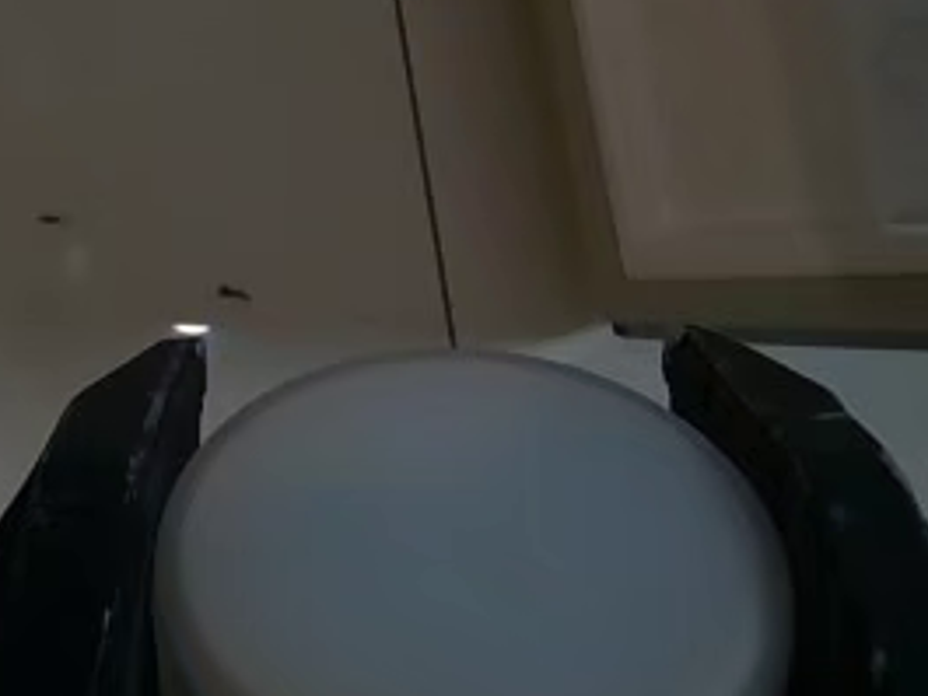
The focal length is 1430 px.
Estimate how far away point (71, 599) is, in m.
0.072
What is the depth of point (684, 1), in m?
0.726
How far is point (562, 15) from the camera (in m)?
0.777
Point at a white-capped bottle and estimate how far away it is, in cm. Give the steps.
Pixel: (478, 620)
Endpoints: (162, 685), (786, 685)
Apparent size = 786 - 162 = 624 px
True size ≈ 3.2 cm
Distance from the camera = focal length × true size / apparent size = 1430 × 3.2 / 624 = 7.3 cm
